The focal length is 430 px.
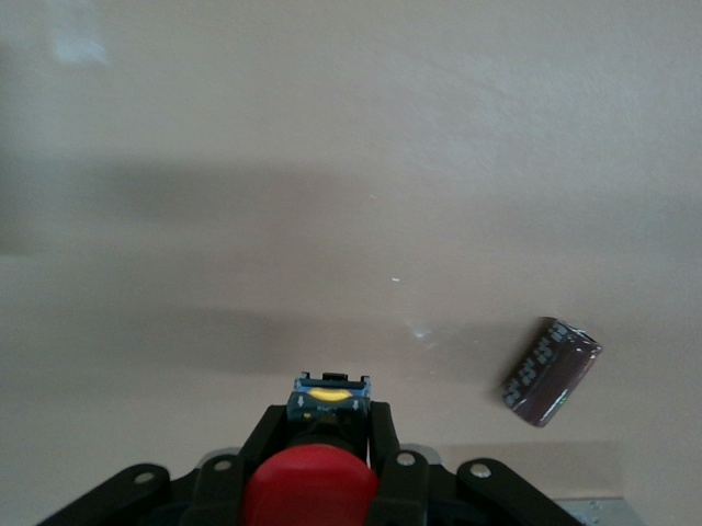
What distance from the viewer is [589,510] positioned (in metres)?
0.29

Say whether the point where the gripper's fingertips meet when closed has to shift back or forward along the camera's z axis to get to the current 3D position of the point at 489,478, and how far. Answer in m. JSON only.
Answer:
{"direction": "back", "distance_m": 0.058}

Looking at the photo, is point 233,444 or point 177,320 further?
point 233,444

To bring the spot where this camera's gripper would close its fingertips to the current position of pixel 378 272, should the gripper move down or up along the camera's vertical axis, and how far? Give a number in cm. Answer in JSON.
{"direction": "up", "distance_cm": 6.0}

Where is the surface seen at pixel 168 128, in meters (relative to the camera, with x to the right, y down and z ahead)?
(-0.098, -0.074, 0.224)

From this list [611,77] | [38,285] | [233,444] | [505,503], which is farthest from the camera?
[233,444]

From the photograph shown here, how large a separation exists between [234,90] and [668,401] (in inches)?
13.11

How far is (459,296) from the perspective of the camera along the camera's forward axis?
0.26m

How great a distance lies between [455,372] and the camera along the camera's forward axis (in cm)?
26.9

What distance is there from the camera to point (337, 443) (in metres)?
0.12

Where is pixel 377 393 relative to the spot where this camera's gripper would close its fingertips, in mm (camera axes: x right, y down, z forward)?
(25, 19, 108)

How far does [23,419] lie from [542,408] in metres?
0.32

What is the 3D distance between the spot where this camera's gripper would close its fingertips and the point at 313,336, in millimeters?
98

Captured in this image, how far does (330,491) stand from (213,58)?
8.14 inches

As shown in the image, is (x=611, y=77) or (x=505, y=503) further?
(x=611, y=77)

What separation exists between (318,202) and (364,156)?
0.04 meters

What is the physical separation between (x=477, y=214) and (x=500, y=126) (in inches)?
1.91

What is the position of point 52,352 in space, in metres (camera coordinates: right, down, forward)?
(-0.184, 0.052, 0.256)

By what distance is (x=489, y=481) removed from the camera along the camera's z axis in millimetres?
105

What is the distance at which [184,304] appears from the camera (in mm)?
251

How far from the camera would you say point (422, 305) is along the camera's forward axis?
0.26 meters

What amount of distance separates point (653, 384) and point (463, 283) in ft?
0.49

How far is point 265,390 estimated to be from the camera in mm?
268

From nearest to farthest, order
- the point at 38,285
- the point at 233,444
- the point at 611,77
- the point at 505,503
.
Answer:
the point at 505,503 → the point at 611,77 → the point at 38,285 → the point at 233,444

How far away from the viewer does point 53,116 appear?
0.22 metres

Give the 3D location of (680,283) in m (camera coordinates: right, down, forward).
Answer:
(0.200, 0.009, 0.258)
